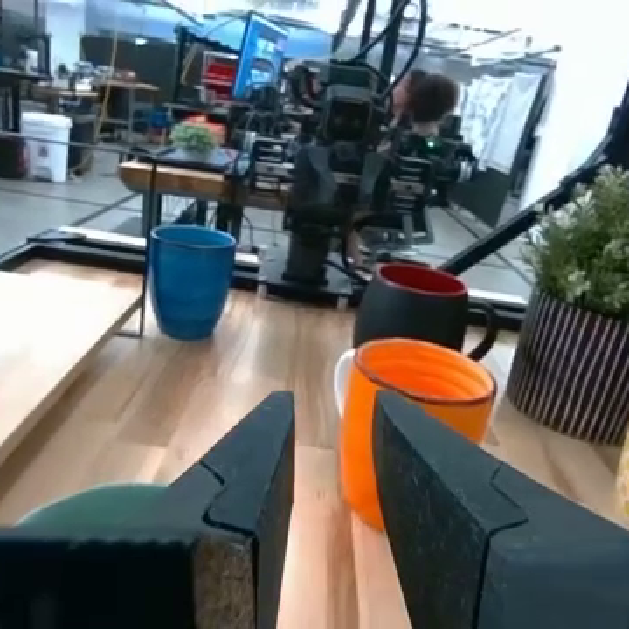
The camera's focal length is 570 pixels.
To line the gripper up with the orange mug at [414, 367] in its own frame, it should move 7.4 cm right and 10.6 cm down.
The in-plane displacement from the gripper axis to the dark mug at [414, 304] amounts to 9.7 cm right and 9.8 cm down.
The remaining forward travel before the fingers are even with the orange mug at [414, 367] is 25.3 cm.
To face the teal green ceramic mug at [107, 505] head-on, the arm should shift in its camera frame down.
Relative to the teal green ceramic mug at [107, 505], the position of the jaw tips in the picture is higher.
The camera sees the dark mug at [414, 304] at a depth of 48.5 cm.
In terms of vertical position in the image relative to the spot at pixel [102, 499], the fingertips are further up.
